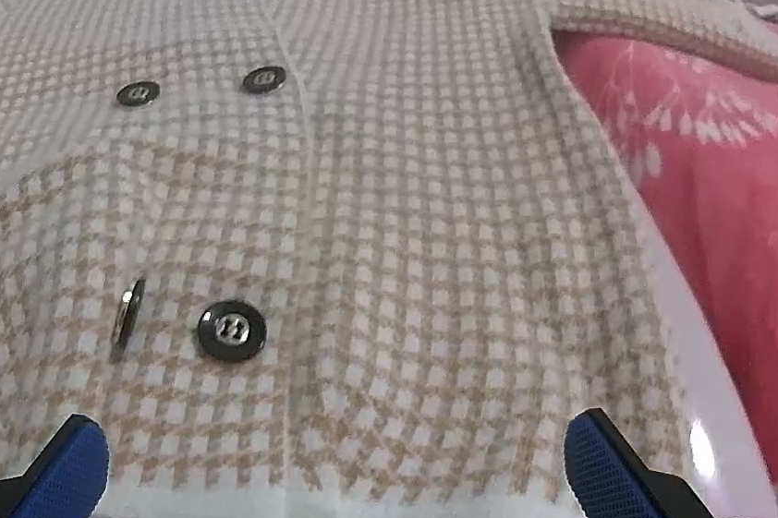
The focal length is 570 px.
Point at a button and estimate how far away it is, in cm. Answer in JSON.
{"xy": [233, 331], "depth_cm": 21.4}
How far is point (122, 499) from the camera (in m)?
0.165
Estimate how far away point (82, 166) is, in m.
0.239
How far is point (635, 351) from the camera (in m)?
0.198
